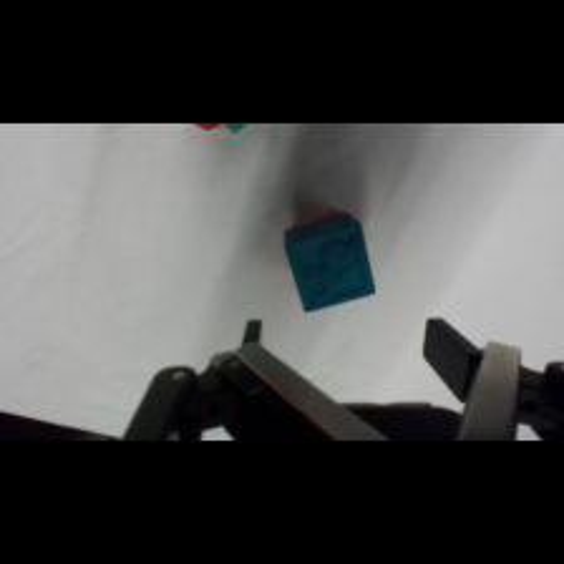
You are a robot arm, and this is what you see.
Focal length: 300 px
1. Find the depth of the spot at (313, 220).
30.6 cm
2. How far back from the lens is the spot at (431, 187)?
30.2 cm
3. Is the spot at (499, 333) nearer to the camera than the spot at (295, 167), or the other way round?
The spot at (295, 167)
